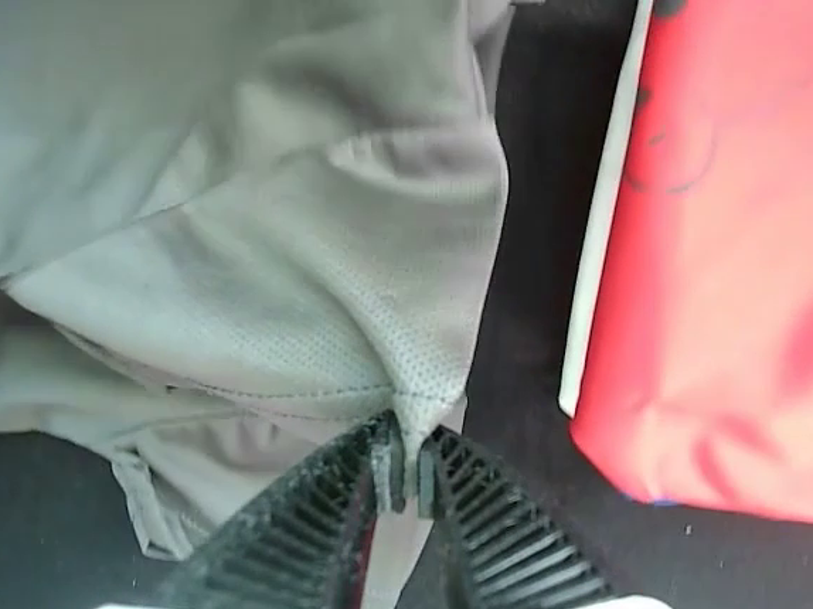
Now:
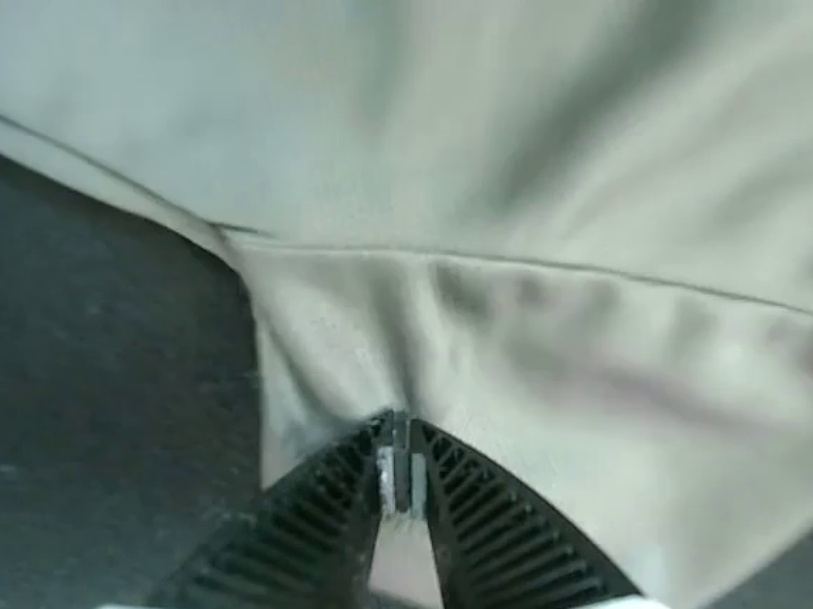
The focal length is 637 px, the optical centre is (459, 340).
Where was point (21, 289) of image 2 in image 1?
out of view
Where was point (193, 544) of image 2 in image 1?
[59, 553]
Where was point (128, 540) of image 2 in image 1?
[18, 559]
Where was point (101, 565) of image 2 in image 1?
[4, 582]
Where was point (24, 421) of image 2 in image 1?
out of view
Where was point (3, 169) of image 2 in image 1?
out of view
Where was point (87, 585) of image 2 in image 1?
out of view
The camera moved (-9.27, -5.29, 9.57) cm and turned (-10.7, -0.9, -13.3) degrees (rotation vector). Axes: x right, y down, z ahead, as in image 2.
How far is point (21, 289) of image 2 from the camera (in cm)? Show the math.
Same point in image 1: out of view, so can't triangulate
Depth ≈ 13.2 cm
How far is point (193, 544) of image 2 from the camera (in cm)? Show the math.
Same point in image 1: (59, 553)
Lens distortion: small
Without the rotation = (59, 553) rotated by (10.7, 0.9, 13.3) degrees = (61, 336)
Parallax in y = 336 - 544 = -208 px
Pixels from centre = 336 - 340 = -4 px
Depth = (focal length · move down - pixels from centre · move ahead) / parallax = (637 · (-5.29) - (-4) · 9.57) / (-208) = (-3369.73 - (-38.28)) / (-208) = -3331.45 / (-208) = 16.0 cm
